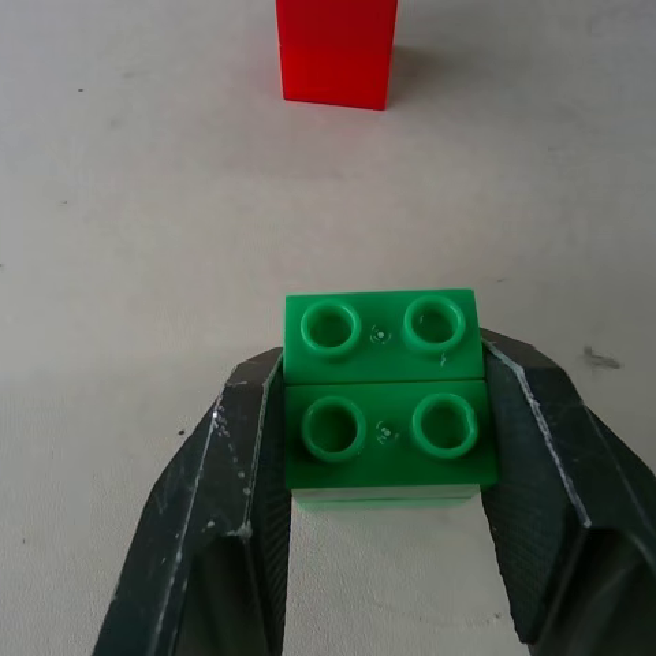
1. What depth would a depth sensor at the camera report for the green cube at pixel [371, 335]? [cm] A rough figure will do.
9 cm
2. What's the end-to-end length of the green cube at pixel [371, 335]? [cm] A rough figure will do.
3 cm
